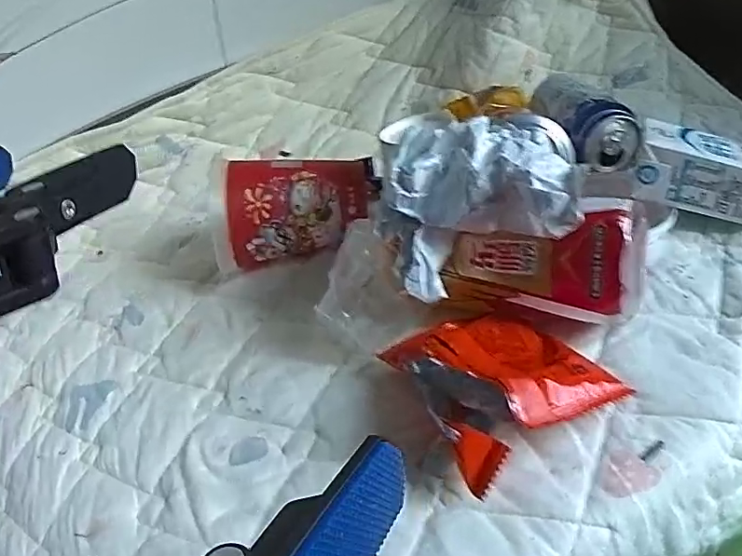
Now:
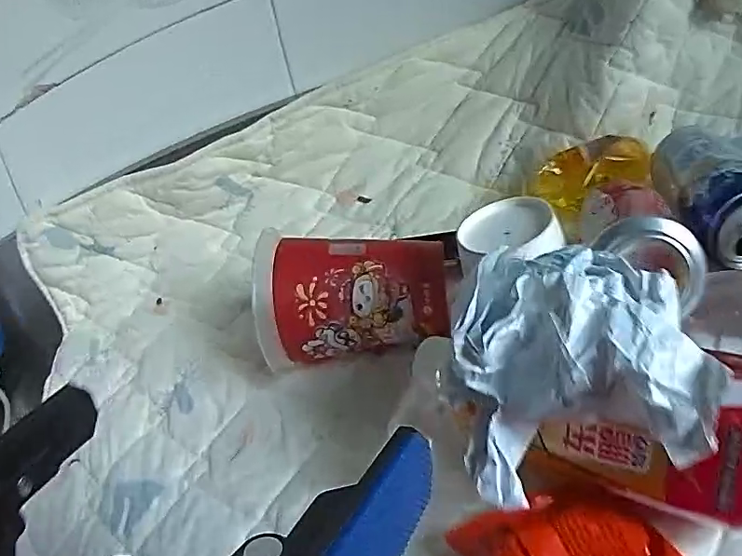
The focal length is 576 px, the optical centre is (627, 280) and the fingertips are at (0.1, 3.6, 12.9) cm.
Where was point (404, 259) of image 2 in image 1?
[332, 172]
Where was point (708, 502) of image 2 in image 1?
[585, 291]
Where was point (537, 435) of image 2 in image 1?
[450, 256]
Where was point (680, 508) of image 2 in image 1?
[564, 305]
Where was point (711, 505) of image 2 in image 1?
[587, 294]
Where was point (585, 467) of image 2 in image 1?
[488, 281]
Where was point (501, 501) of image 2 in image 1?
[425, 293]
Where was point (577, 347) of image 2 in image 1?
[480, 164]
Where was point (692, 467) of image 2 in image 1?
[567, 244]
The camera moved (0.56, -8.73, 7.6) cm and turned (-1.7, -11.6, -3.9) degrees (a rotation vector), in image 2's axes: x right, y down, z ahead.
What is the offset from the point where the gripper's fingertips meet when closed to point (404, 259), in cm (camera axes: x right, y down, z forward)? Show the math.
Same point in image 1: (332, 172)
Lens distortion: too large to triangulate
Depth ≈ 31.6 cm
Right of the camera ≈ -13.0 cm
Down from the camera ≈ -1.2 cm
Offset = (right, down, depth) − fingertips = (-13.0, -1.2, 31.6) − (0.1, 3.6, 12.9) = (-13.1, -4.8, 18.7) cm
Between the fingers? no
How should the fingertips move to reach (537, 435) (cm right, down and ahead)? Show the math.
Same point in image 1: (450, 256)
Lens distortion: small
Corrected for the turn = (450, 256) rotated by (1.7, 11.6, 3.9) degrees = (574, 232)
Disparity in y = 232 − 435 = -203 px
Pixels from centre = 232 − 280 = -48 px
Depth = (focal length × move down − pixels from centre × move ahead) ÷ disparity = (576 × (-8.73) − (-48) × 7.6) ÷ (-203) = (-5028.48 − (-364.8)) ÷ (-203) = -4663.68 ÷ (-203) = 23.0 cm
Right of the camera ≈ -3.7 cm
Down from the camera ≈ 6.4 cm
Offset = (right, down, depth) − fingertips = (-3.7, 6.4, 23.0) − (0.1, 3.6, 12.9) = (-3.8, 2.8, 10.1) cm
Between the fingers? no
